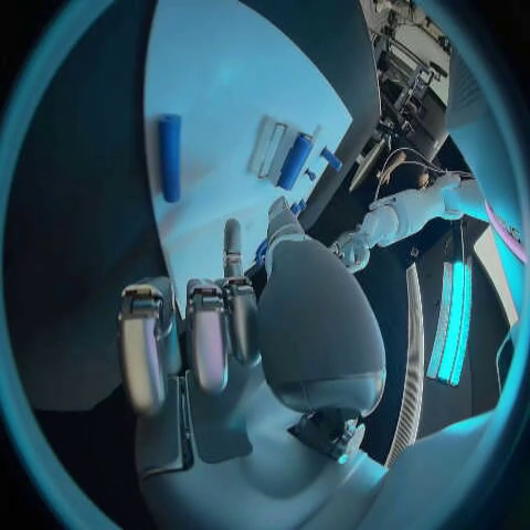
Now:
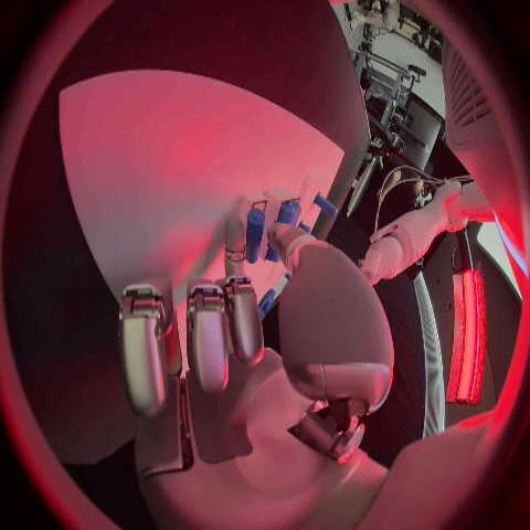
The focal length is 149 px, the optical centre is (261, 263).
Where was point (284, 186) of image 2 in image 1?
[299, 125]
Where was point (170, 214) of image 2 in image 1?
[214, 111]
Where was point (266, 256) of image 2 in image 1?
[278, 183]
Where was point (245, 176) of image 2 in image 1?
[273, 103]
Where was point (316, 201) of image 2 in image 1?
[324, 154]
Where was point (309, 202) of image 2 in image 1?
[318, 152]
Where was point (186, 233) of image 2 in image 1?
[221, 133]
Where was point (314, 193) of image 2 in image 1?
[322, 145]
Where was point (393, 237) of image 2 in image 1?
[391, 208]
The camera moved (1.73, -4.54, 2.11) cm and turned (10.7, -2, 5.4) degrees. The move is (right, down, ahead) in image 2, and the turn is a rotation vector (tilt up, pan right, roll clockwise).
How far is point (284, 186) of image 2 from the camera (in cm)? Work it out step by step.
Match in image 1: (299, 125)
Lens distortion: too large to triangulate
Estimated depth ~ 16.2 cm
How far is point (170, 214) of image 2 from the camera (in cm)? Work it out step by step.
Match in image 1: (214, 111)
Lens distortion: too large to triangulate
Estimated depth ~ 8.1 cm
